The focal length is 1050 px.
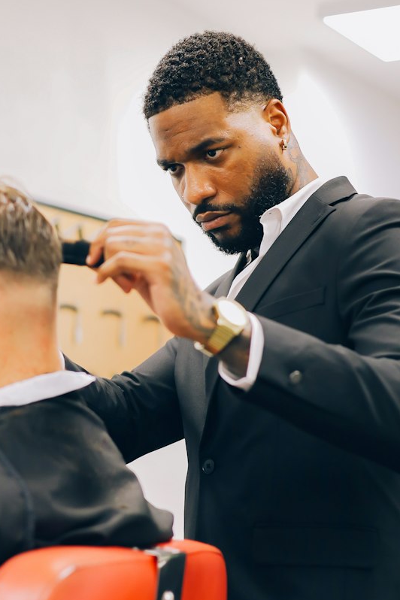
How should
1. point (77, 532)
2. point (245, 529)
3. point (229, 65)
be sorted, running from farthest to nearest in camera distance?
1. point (229, 65)
2. point (245, 529)
3. point (77, 532)

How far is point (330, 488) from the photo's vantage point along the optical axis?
4.82 feet

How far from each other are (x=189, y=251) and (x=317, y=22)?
128 centimetres

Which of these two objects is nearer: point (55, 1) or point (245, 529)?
point (245, 529)

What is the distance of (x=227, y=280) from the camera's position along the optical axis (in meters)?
1.94

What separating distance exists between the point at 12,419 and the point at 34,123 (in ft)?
9.01

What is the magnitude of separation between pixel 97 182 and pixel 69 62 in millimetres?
477

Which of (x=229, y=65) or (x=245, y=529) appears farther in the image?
(x=229, y=65)

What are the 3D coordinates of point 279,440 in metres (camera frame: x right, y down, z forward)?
(0.11, 0.20, 1.51)

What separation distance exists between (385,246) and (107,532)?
1.89 ft

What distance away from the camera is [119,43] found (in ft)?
14.5

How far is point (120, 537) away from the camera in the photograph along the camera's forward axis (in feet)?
4.15

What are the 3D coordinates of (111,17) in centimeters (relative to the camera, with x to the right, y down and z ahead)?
(-37, -117, 438)

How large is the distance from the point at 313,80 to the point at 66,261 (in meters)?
4.26

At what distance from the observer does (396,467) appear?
1309mm

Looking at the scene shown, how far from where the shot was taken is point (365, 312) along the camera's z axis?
145 centimetres

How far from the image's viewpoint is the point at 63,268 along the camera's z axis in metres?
3.99

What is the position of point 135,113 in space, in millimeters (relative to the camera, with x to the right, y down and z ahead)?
(-273, -789, 4481)

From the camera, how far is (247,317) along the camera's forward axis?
1.28 metres

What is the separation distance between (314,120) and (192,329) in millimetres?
4367

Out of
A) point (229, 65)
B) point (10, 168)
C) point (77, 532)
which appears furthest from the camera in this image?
point (10, 168)

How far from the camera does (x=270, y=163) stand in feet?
5.89
